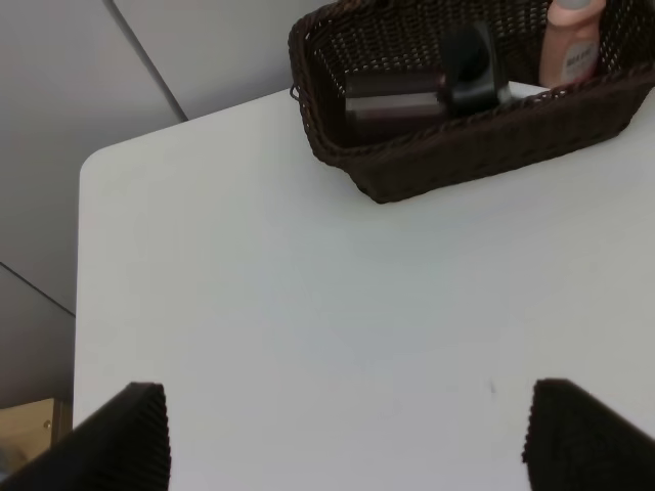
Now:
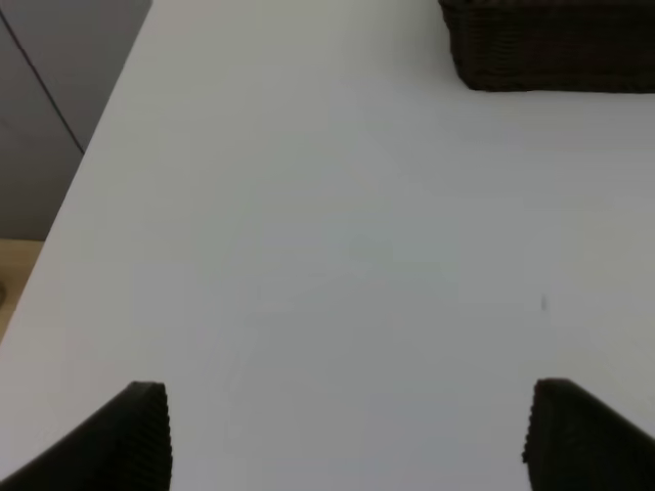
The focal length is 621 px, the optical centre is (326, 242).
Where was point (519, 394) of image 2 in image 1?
[491, 478]
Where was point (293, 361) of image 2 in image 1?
out of view
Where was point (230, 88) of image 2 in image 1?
[179, 259]
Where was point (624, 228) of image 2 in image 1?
[533, 302]
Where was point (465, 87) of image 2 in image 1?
[373, 202]
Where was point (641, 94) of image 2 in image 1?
[516, 169]
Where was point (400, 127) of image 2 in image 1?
[332, 256]
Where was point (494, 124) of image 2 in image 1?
[407, 231]
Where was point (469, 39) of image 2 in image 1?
[364, 179]
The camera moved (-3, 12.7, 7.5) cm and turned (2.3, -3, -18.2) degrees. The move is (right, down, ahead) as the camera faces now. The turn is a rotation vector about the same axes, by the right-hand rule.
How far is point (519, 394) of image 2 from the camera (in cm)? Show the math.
In image 1: (491, 478)
Lens distortion: small
Corrected for the turn = (491, 478) rotated by (-2.3, 3, 18.2) degrees = (440, 556)
Parallax in y = 556 − 394 = 162 px
Pixels from centre = 556 − 242 = 314 px
Depth = (focal length × move down − pixels from centre × move ahead) ÷ parallax = (621 × 12.7 − 314 × 7.5) ÷ 162 = (7886.7 − 2355) ÷ 162 = 5531.7 ÷ 162 = 34.1 cm
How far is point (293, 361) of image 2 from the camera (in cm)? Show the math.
In image 1: out of view, so can't triangulate
Estimated depth ≈ 37.1 cm
